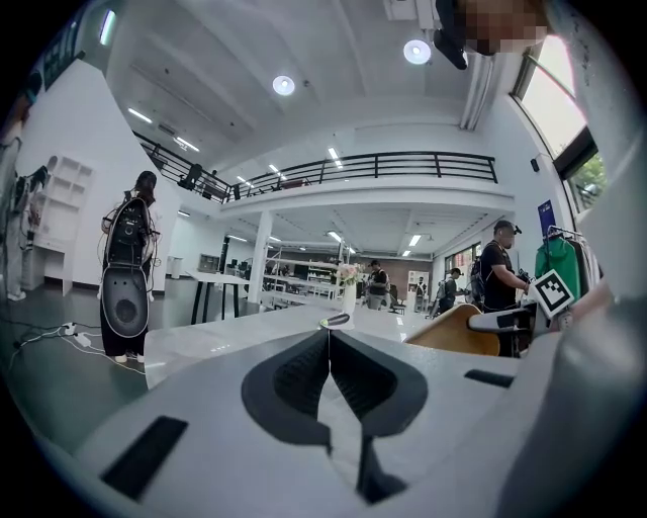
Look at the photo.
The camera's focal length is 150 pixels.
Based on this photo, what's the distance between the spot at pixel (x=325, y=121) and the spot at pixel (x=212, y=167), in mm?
5756 millimetres.
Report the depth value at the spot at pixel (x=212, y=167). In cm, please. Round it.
569 centimetres.
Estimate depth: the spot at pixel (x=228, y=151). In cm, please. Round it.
513 centimetres.
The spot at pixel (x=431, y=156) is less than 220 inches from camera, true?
Yes.
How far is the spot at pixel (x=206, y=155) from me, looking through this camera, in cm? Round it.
516 centimetres.
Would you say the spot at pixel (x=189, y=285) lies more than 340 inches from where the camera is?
No.
